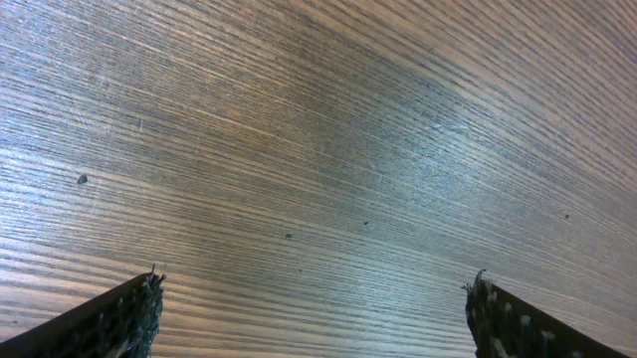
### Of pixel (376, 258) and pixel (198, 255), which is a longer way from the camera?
Pixel (376, 258), by depth.

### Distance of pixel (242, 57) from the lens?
It's 11.5 centimeters away.

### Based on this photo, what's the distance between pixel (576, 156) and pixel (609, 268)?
Straight line: 12.0 centimeters.

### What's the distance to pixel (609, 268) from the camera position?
It's 23.6 centimeters away.

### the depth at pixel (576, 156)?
Roughly 17.9 centimeters.

